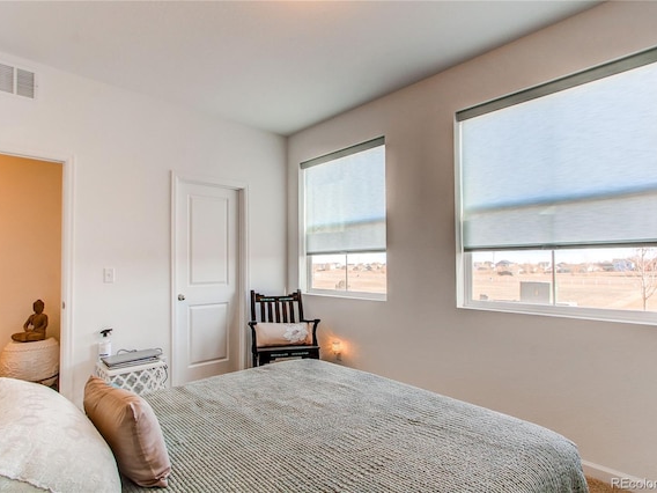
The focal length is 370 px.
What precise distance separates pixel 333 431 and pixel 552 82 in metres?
2.41

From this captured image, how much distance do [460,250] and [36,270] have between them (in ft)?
13.1

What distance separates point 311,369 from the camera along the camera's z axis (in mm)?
2129

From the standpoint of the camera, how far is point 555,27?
229 cm

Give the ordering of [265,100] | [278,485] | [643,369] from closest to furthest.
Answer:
[278,485] < [643,369] < [265,100]

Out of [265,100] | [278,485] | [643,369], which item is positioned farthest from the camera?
[265,100]

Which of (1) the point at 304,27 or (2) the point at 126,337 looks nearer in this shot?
(1) the point at 304,27

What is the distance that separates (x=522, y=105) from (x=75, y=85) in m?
3.26

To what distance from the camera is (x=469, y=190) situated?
2.74 metres

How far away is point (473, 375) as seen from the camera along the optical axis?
2627mm

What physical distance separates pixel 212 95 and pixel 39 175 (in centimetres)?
206

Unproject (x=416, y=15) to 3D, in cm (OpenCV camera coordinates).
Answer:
(52, -137, 218)

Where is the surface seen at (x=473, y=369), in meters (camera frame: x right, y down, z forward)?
(1.02, 0.87, 2.63)

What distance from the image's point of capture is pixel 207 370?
3578mm

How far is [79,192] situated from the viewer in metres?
2.74

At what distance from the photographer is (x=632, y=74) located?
208cm

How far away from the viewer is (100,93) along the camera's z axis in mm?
2871

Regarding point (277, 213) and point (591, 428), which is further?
point (277, 213)

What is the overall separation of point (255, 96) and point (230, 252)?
1.56m

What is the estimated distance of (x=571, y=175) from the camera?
227 cm

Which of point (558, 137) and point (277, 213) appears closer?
point (558, 137)

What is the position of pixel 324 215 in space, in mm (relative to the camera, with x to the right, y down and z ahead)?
(-48, -325, 3870)

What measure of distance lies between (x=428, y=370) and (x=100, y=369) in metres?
2.51
